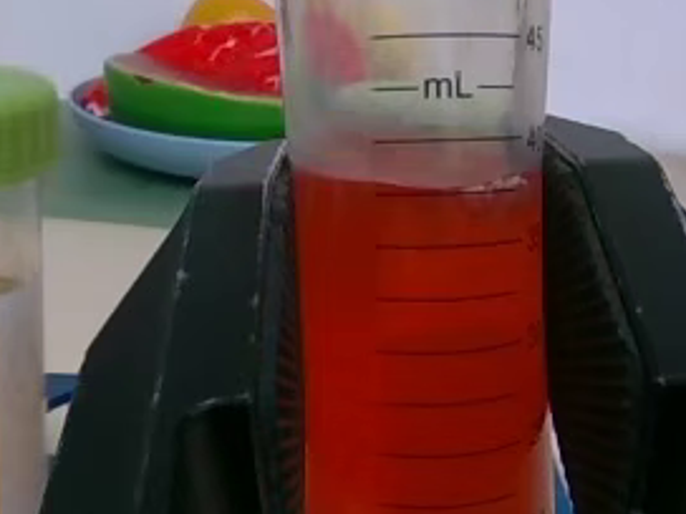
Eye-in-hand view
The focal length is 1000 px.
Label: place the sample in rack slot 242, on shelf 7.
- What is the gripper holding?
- A clear tube of red liquid
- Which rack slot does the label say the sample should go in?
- The sample should go in rack slot 242.
- How far does the camera sit from the red tube located at (419, 306)? I need it in millimeters. Tell me briefly.
- Approximately 87 mm.
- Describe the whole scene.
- A black gripper holds a clear, graduated tube containing red liquid in the middle of the view. To the left is part of another container with a green cap. Behind them, a blue plate holds what looks like a red and green watermelon slice and something yellow, against a pale wall.
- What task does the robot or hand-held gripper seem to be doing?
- It seems to be picking up or moving a tube of liquid.
